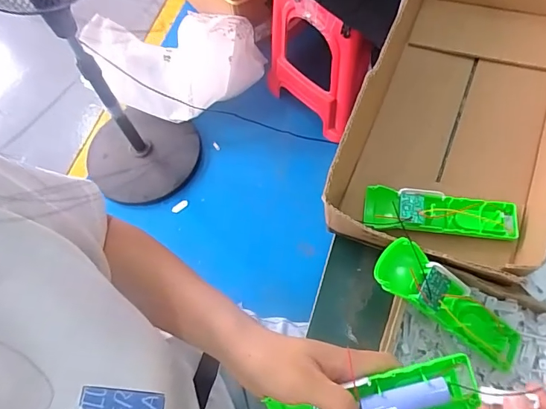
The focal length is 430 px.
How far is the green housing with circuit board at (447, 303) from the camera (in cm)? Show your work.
Endpoints: (380, 253), (519, 349)
True span ≈ 16.1 cm
Span in the image = sqrt((519 - 380)^2 + (349 - 253)^2) = 169 px
Depth = focal length * true span / span in the image = 430 * 16.1 / 169 = 41.0 cm
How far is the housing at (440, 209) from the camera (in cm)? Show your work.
Endpoints: (363, 207), (518, 223)
True span ≈ 17.6 cm
Span in the image = sqrt((518 - 363)^2 + (223 - 207)^2) = 156 px
Depth = focal length * true span / span in the image = 430 * 17.6 / 156 = 48.5 cm
